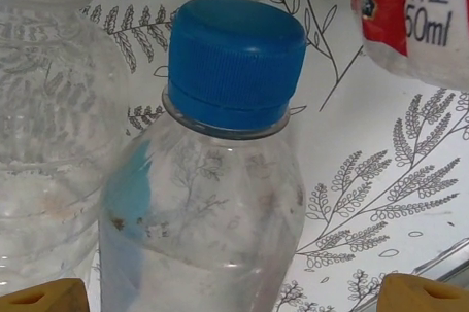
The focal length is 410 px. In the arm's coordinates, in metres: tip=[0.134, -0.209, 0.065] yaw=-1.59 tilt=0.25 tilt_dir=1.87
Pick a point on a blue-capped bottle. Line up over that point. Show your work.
Blue-capped bottle: at (202, 212)
Spot straight below the gripper: (239, 273)
Offset right in the picture ≈ -0.009 m
Offset up in the picture ≈ 0.015 m
Picture right, in the arm's axes = (cos(yaw), sin(yaw)) = (cos(-1.59), sin(-1.59)) = (-0.019, -1.000)
Picture up, in the arm's axes = (-sin(yaw), cos(yaw)) = (1.000, -0.019)
Move = offset right · picture right + offset up · picture up = -0.009 · (-0.019, -1.000) + 0.015 · (1.000, -0.019) = (0.015, 0.009) m
New position = tip + move = (0.134, -0.209) + (0.015, 0.009) = (0.149, -0.200) m
Length of the move = √(0.015² + 0.009²) = 0.017 m
Lined up to begin with (within 0.02 m)? 0.017 < 0.02, so yes
